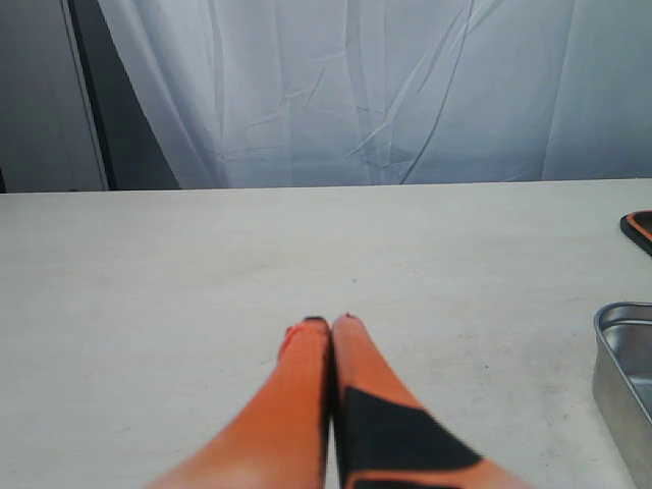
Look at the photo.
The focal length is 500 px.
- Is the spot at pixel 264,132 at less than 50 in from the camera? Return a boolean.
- true
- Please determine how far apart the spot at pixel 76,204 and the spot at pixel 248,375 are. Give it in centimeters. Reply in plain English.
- The spot at pixel 76,204 and the spot at pixel 248,375 are 41.0 cm apart.
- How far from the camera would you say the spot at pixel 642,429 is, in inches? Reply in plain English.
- The camera sees the spot at pixel 642,429 at a depth of 11.2 in.
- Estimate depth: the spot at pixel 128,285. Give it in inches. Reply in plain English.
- In camera coordinates, the spot at pixel 128,285 has a depth of 19.4 in.
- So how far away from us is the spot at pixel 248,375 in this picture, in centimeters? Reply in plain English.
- The depth of the spot at pixel 248,375 is 38.4 cm.
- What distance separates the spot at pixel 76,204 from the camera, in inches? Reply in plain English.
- The spot at pixel 76,204 sits 26.1 in from the camera.
